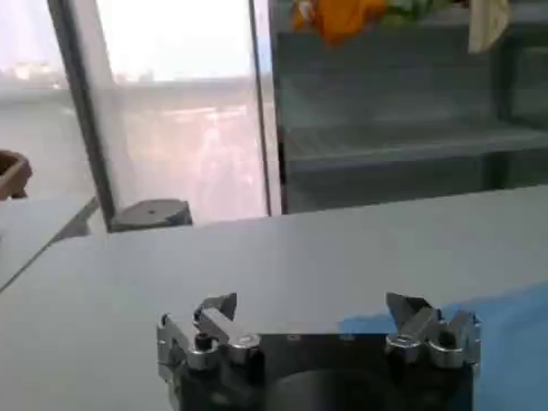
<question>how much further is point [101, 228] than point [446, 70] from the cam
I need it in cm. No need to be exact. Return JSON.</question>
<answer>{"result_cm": 34}</answer>
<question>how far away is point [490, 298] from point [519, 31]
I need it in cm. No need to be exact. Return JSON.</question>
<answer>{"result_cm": 139}</answer>
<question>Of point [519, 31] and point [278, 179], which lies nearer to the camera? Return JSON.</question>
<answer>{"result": "point [278, 179]"}</answer>
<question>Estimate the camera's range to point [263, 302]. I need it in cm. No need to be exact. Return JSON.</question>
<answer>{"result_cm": 33}</answer>
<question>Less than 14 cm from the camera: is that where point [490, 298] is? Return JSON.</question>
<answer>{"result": false}</answer>
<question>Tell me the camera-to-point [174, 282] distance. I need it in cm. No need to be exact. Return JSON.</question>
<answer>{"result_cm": 37}</answer>
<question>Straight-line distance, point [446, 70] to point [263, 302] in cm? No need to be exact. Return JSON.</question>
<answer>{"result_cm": 136}</answer>
